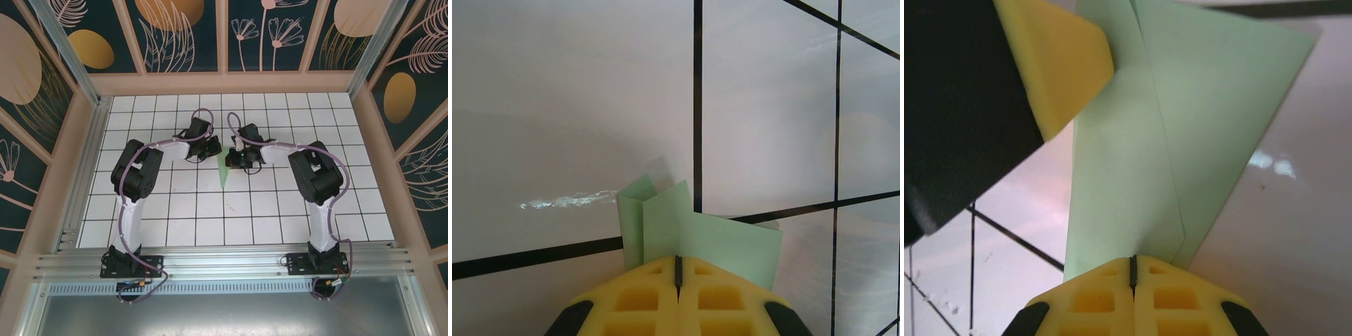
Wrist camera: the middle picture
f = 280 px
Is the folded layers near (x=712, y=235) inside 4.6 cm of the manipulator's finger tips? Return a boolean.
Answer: True
